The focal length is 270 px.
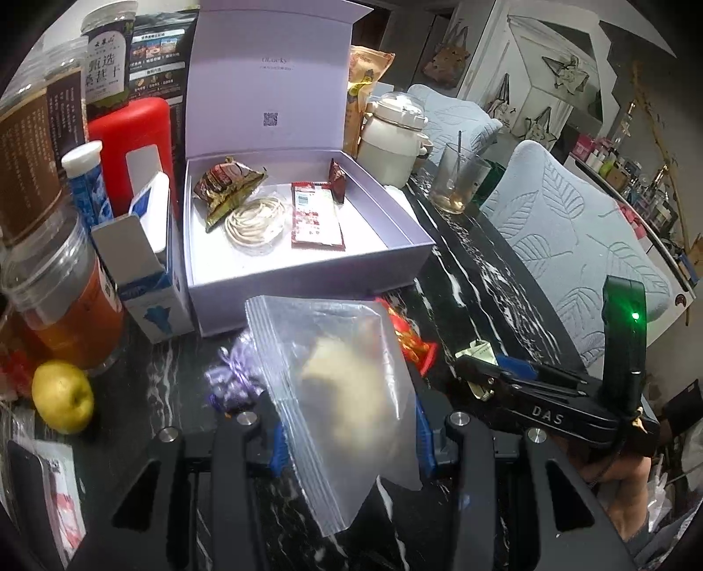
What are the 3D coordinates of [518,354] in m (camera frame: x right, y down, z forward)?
(0.196, 0.066, 0.265)

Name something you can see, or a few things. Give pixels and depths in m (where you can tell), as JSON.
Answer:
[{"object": "cream pot", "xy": [396, 141], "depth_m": 0.343}, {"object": "red container", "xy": [132, 145]}, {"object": "blue-white carton", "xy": [141, 272], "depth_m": 0.126}, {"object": "clear zip bag", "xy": [338, 374]}, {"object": "open lavender box", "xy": [308, 281], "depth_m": 0.206}, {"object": "yellow apple", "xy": [64, 395]}]

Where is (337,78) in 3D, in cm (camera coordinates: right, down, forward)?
(-1.8, -31.0, 29.0)

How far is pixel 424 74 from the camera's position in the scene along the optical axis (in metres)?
1.649

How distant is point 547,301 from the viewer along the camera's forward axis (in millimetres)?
358

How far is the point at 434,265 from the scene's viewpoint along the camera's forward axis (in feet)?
1.072

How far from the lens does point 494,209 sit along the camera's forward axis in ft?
1.646

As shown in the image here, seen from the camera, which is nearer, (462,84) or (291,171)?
(291,171)

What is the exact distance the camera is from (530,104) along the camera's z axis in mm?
1458

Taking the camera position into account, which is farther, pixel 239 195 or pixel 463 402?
pixel 239 195

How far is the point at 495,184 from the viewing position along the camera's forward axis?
5.618 ft

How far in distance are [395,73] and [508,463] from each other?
3691 mm

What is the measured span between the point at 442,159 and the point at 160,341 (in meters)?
0.462

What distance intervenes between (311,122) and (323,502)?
0.395 meters

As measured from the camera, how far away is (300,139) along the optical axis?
0.320 m

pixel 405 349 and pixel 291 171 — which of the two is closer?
pixel 405 349

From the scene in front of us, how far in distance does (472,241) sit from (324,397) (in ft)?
1.260

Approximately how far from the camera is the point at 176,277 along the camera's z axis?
164mm
